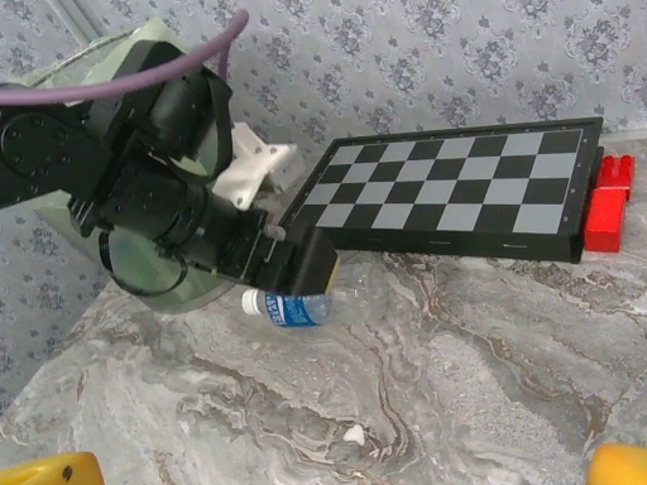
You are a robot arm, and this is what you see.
If you nudge a selection box from the bottle at x=356, y=298 to the red block at x=607, y=210 on this image using arrow keys, do you press right or left?
right
If this photo were rotated a quarter turn anticlockwise, which part would the checkerboard at x=503, y=190 end up in, bottom or top?
top
Is it a mistake to think the red block at x=607, y=210 is larger in real life than the checkerboard at x=503, y=190?
yes
To slip past the red block at x=607, y=210 without contact, should the gripper travel along the right or left part of the frame?
left
Would it be wrong to call the red block at x=607, y=210 the larger one compared with the checkerboard at x=503, y=190?
yes
Suppose another picture is butted against this photo's right edge. Is the checkerboard at x=503, y=190 nearer that shared border than the opposite edge?
yes
